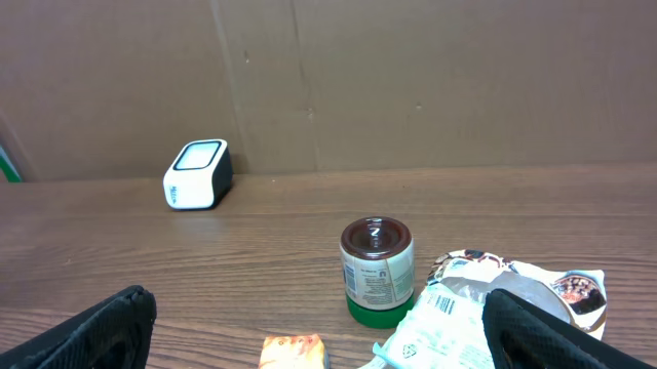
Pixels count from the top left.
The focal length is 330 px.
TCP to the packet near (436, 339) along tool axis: 0.091 metres
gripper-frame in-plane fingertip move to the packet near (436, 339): 0.076 metres to the right, 0.121 metres down
